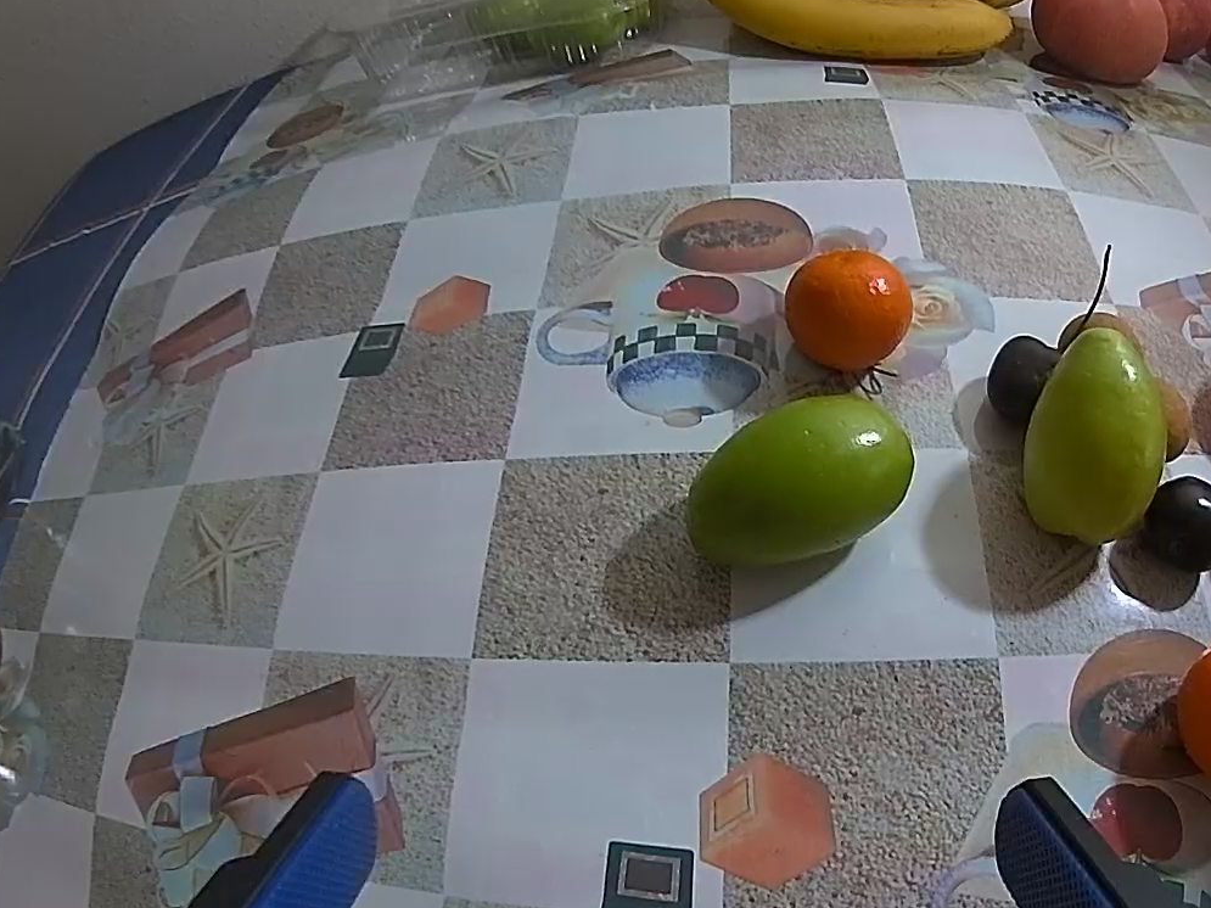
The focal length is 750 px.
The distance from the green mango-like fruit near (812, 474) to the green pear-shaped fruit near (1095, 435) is 6.9 centimeters.
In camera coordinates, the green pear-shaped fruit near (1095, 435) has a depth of 15.3 centimeters.
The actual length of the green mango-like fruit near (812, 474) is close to 5.4 centimeters.
